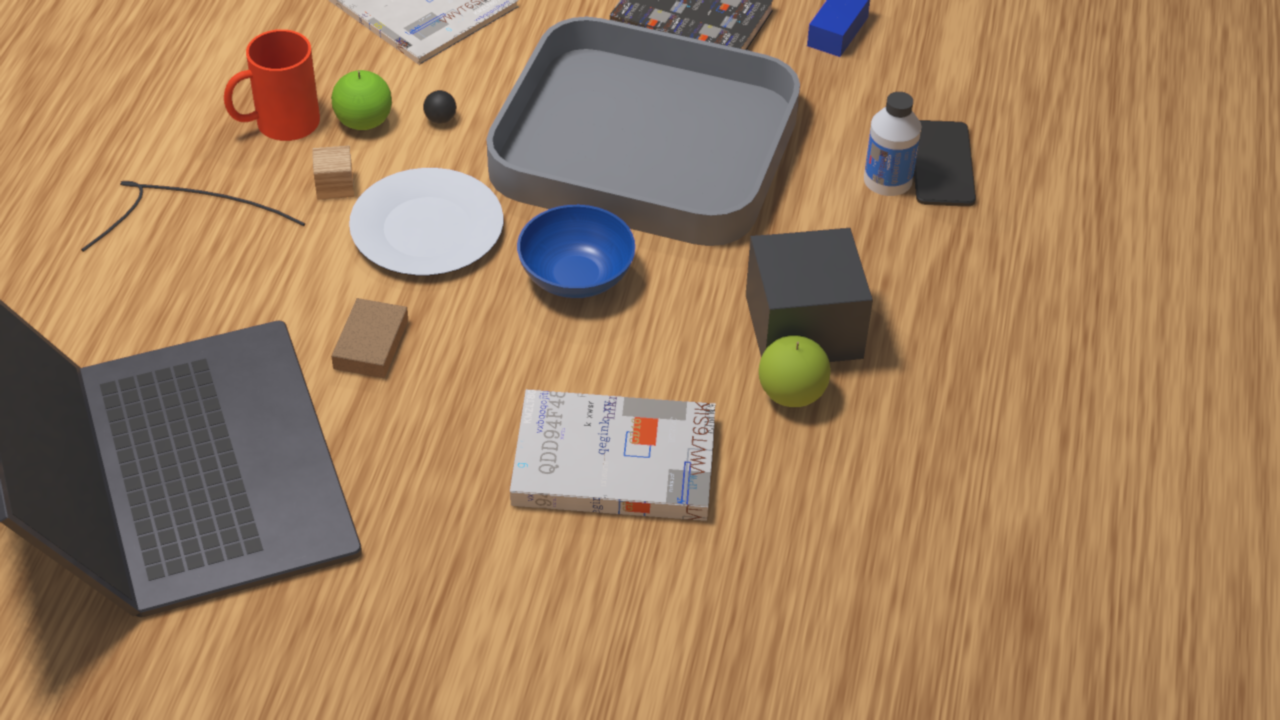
(1) Give the true size of the book located at (614, 455) along its longest axis. Give it in m.
Solution: I make the book located at (614, 455) about 0.19 m.
(2) What distance is the mug from the camera at (m)?
Solution: Around 2.29 m.
(3) Estimate the real-world distance between the box located at (370, 338) and the book located at (614, 455). Give it in m.
Solution: About 0.30 m.
